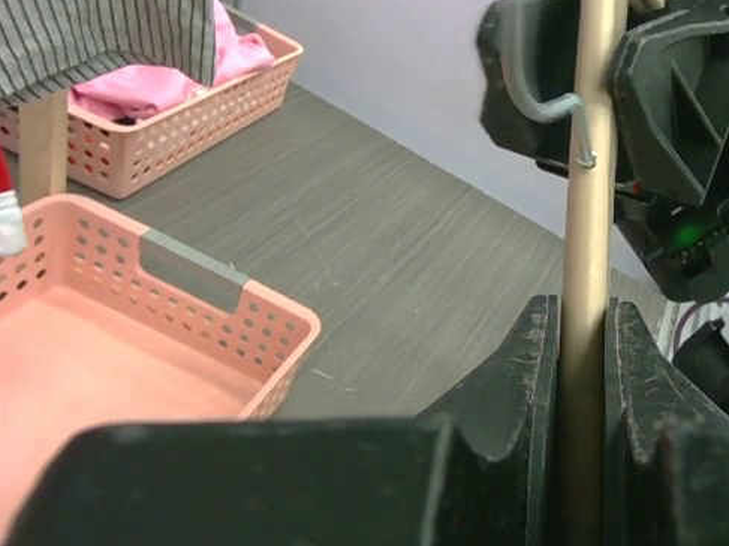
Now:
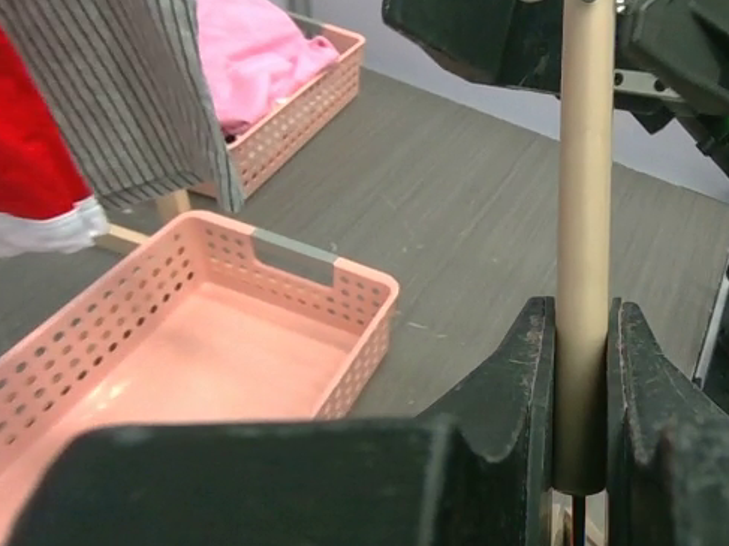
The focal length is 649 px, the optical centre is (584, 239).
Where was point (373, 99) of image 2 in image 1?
[295, 115]
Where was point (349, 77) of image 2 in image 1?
[277, 85]
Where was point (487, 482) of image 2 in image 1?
on the gripper
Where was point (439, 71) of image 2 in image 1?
[373, 101]
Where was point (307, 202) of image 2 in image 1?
[205, 212]
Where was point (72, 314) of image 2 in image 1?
out of view
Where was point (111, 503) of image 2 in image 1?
on the gripper
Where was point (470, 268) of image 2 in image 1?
[389, 317]
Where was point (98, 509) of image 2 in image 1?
on the gripper
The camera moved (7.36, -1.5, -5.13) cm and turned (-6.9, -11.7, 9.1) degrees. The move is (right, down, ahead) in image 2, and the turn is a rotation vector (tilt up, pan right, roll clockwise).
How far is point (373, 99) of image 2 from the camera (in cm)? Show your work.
Match in image 1: (295, 115)
Lens distortion: small
Corrected for the turn = (295, 115) rotated by (6.9, 11.7, -9.1) degrees = (416, 79)
Shift in x = 416 - 373 = 43 px
Pixels from centre = 416 - 584 = -168 px
Depth = (focal length * move right - pixels from centre * move ahead) / shift = (649 * 7.36 - (-168) * (-5.13)) / 43 = (4776.64 - 861.84) / 43 = 3914.8 / 43 = 91.0 cm
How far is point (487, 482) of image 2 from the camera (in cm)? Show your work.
Match in image 1: it moves with the camera, so can't triangulate
Depth by eye ~ 5.1 cm
